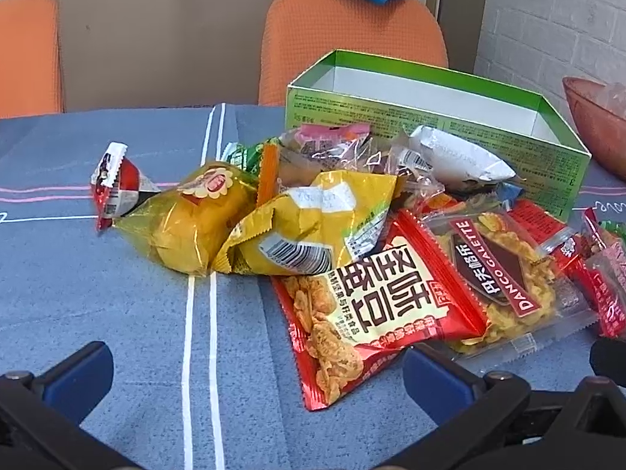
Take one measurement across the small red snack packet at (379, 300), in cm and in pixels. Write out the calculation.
Actual span ≈ 8.9 cm
Endpoints: (291, 342), (452, 267)
Span in the image = sqrt((452 - 291)^2 + (342 - 267)^2) = 178 px
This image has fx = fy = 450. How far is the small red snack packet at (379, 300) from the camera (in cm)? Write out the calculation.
Depth = focal length * actual span / span in the image = 450 * 8.9 / 178 = 22.5 cm
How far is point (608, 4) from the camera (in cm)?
53.3
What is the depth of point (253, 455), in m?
0.170
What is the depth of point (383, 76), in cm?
50.7
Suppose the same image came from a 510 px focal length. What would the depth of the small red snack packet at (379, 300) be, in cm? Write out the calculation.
Depth = focal length * actual span / span in the image = 510 * 8.9 / 178 = 25.5 cm
